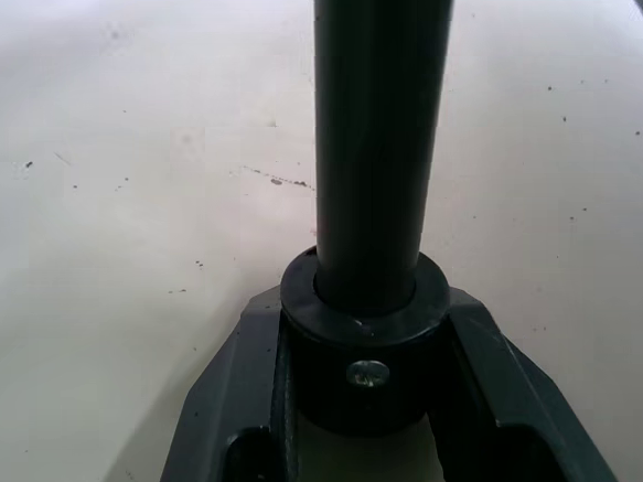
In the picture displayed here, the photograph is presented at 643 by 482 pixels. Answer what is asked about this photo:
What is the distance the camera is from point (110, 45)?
0.727 feet

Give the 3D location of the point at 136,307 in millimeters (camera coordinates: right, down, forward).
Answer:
(-47, 17, 108)

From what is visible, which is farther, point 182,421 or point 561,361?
point 561,361

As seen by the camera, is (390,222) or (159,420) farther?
(159,420)

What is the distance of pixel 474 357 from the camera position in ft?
0.21

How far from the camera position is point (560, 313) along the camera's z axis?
4.32 inches

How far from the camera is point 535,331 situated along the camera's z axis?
0.11 metres

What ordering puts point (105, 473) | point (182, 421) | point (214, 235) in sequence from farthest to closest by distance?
point (214, 235), point (105, 473), point (182, 421)

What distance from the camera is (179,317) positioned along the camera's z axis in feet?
0.35

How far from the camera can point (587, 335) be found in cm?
10.4

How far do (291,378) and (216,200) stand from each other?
81 mm

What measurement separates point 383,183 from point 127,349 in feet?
0.25

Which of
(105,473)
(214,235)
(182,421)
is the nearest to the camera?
(182,421)

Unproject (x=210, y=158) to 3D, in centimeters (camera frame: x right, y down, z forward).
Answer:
(-4.0, -3.0, 15.4)

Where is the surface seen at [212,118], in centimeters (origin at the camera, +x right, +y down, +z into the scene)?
(-4.4, -4.9, 17.3)

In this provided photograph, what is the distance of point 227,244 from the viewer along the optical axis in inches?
4.85

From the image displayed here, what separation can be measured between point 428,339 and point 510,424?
1.6cm

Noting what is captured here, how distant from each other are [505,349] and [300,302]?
3.3cm

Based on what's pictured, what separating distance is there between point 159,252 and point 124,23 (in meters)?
0.19

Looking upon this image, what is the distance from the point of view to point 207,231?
127 mm

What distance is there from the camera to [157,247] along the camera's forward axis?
12.1 centimetres

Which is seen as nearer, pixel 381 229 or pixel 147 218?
pixel 381 229
